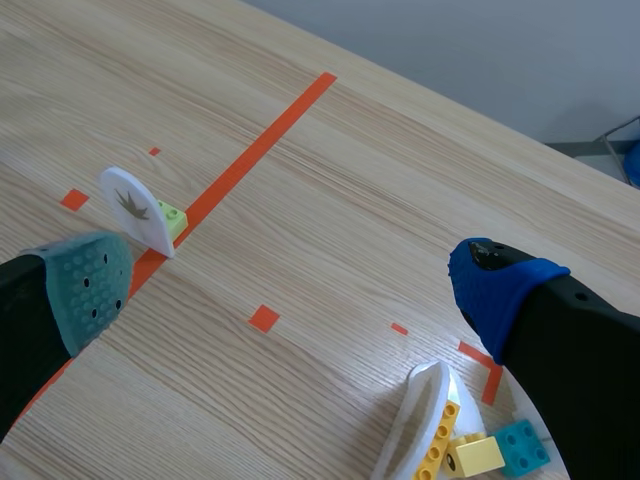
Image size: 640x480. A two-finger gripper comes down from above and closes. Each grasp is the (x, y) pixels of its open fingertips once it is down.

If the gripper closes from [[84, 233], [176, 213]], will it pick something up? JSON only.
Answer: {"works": false, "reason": "slips"}

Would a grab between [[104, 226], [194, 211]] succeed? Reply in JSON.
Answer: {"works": false, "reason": "slips"}

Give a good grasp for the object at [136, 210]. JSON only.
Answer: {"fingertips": [[100, 212], [177, 193]]}

